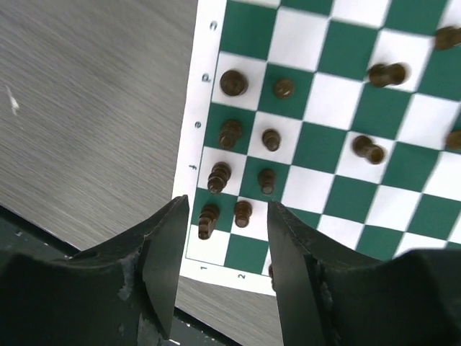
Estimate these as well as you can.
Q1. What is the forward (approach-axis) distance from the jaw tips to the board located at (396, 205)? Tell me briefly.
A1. Approximately 1.9 inches.

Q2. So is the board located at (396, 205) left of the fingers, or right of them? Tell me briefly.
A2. My answer: right.

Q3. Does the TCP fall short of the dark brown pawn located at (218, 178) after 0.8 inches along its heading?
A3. yes

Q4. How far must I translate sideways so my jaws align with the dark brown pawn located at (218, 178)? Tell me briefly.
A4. About 0.3 inches left, I think.

